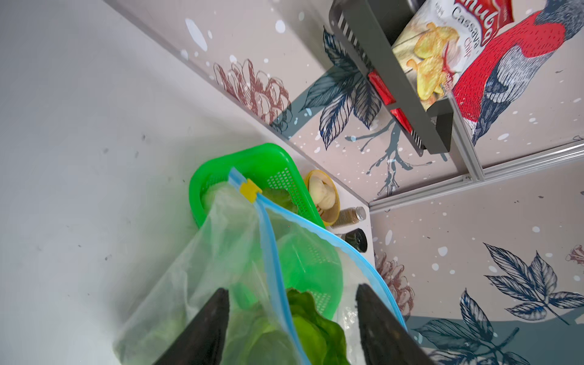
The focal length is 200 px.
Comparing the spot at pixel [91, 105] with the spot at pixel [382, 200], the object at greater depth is the spot at pixel [382, 200].
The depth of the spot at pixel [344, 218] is 0.664 meters.
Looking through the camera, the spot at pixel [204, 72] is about 0.550 meters away.
